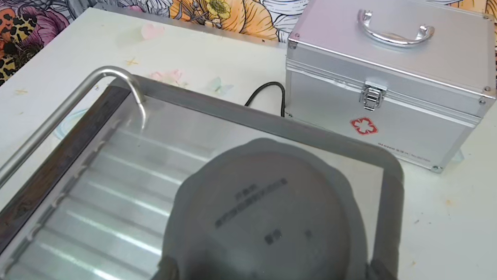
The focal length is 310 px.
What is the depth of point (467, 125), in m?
0.40
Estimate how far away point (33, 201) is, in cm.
17.0
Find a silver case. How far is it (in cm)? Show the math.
Location: (434, 77)
Edge pixels: (287, 53), (493, 101)
Size in the image = √((493 - 287)² + (101 - 53)²) = 212 px
Physical size ≈ 25.4 cm
Distance from the camera = focal length · physical size / size in the image = 310 · 25.4 / 212 = 37.1 cm
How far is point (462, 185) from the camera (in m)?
0.46
